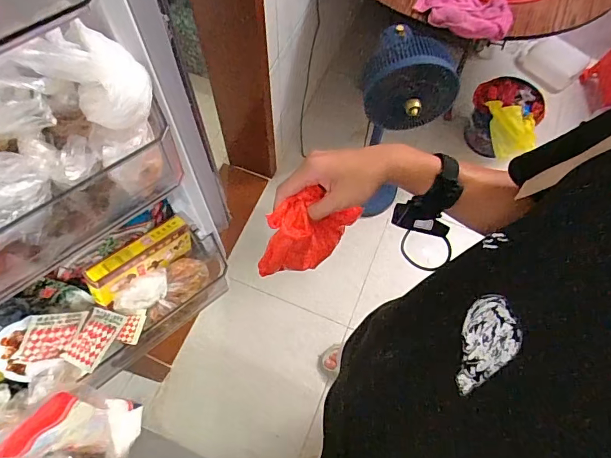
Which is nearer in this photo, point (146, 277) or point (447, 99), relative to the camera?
point (146, 277)

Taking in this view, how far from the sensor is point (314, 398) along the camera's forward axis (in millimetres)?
1681

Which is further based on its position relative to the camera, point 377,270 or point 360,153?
point 377,270

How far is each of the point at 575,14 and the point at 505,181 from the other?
4.438 ft

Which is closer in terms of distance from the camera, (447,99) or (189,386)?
(447,99)

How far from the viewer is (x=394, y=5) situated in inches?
70.32

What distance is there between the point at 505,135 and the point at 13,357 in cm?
209.4

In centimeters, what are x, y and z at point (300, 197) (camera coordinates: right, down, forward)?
(-0.6, -4.0, 53.4)

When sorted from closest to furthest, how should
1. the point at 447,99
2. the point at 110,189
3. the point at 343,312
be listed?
1. the point at 110,189
2. the point at 447,99
3. the point at 343,312

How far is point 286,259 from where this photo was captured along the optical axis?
59.3cm

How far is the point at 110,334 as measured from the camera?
46.6 centimetres

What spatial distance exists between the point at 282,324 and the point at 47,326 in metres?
1.404

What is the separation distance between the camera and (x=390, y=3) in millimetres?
1809

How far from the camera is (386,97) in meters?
1.308

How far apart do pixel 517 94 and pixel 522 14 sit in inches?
27.52

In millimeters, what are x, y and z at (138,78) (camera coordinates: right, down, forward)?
(-101, -91, 258)

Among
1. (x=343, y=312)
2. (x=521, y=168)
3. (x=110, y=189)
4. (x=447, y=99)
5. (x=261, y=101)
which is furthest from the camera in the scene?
(x=261, y=101)

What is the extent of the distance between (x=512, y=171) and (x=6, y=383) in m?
0.605

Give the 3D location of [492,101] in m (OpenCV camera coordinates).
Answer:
(0.930, -0.636, 2.129)

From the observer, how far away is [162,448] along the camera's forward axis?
1535mm

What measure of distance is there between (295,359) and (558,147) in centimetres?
145.7

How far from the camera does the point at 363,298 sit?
6.137 feet

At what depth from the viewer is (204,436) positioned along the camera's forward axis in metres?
1.594
